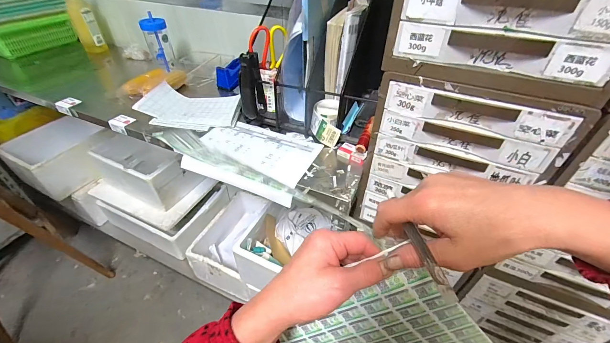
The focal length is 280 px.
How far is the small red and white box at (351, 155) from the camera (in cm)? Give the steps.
Endpoints: (337, 147), (365, 158)
Physical span ≈ 7.0 cm
Span in pixels = sqrt((365 - 337)^2 + (158 - 147)^2) = 30 px
Distance from the camera = focal length * physical span / span in pixels = 280 * 7.0 / 30 = 65.3 cm
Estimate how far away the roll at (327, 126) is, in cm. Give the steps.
Endpoints: (325, 98), (329, 147)
Physical span ≈ 12.0 cm
Span in pixels = sqrt((329 - 325)^2 + (147 - 98)^2) = 49 px
Distance from the camera = focal length * physical span / span in pixels = 280 * 12.0 / 49 = 68.6 cm
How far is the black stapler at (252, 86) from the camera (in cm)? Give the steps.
Endpoints: (247, 52), (255, 119)
Physical span ≈ 16.5 cm
Span in pixels = sqrt((255 - 247)^2 + (119 - 52)^2) = 67 px
Distance from the camera = focal length * physical span / span in pixels = 280 * 16.5 / 67 = 69.0 cm
